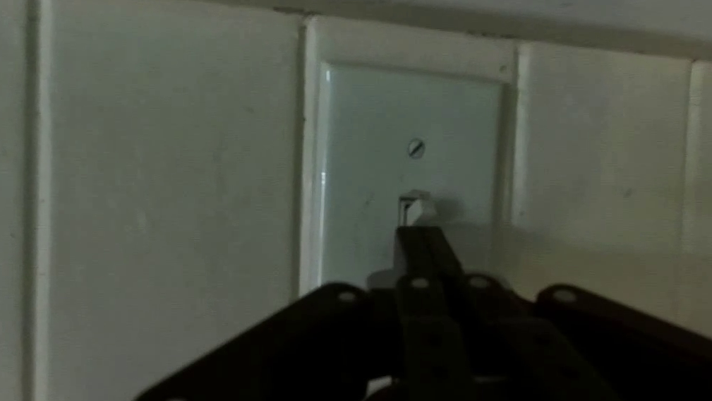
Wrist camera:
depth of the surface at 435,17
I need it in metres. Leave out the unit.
0.179

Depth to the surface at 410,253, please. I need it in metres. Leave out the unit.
0.147

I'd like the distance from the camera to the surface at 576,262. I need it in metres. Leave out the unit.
0.213

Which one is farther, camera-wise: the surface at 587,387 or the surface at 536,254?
surface at 536,254

